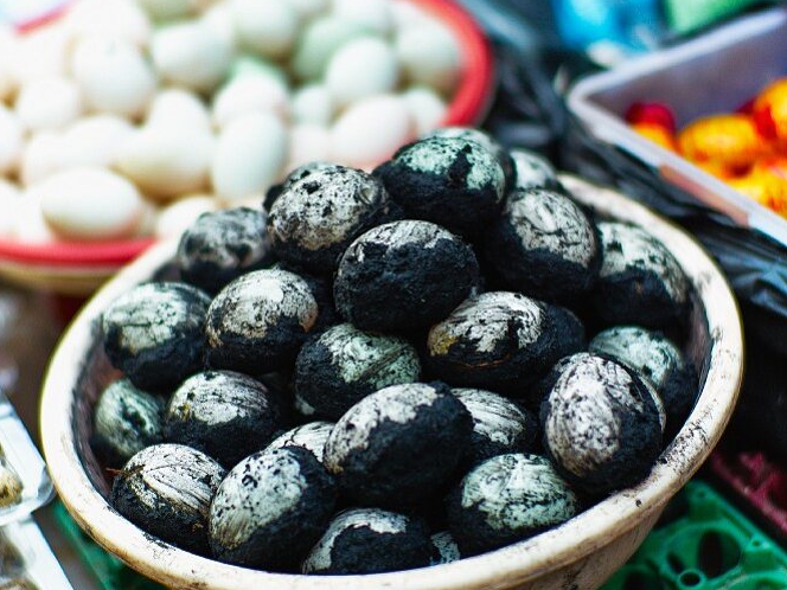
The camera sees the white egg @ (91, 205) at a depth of 871 millimeters.
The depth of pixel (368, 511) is 633 millimeters.
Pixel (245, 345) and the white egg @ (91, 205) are 233 millimeters apart.
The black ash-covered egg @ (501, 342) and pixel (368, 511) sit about 93 millimeters from each other.
